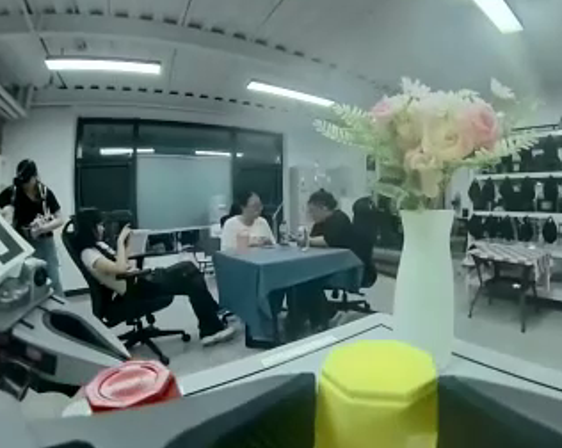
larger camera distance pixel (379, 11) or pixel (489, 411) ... pixel (379, 11)
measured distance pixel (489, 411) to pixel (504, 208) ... 10.4 ft
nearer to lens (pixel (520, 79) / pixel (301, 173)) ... pixel (520, 79)
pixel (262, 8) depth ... 7.5 ft
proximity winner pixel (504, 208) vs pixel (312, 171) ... pixel (504, 208)
